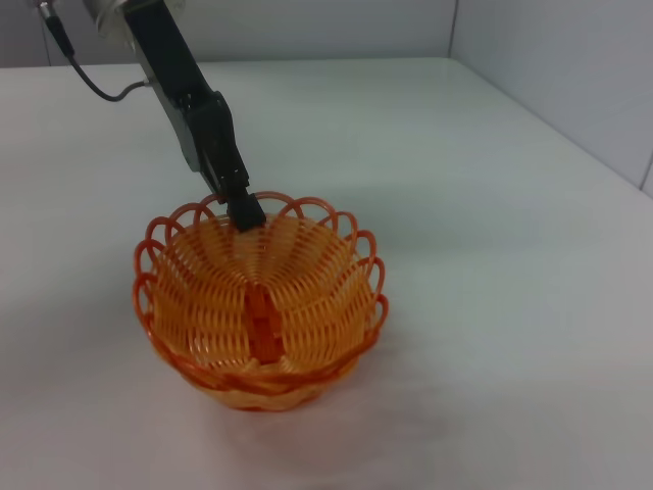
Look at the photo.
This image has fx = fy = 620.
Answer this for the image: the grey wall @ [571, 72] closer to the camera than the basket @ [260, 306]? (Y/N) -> N
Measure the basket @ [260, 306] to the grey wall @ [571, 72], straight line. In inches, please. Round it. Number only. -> 16
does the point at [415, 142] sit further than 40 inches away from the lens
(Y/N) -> N
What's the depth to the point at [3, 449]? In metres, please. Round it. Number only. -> 0.28
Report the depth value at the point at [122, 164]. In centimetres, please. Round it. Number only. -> 51
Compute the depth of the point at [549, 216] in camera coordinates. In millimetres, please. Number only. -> 478
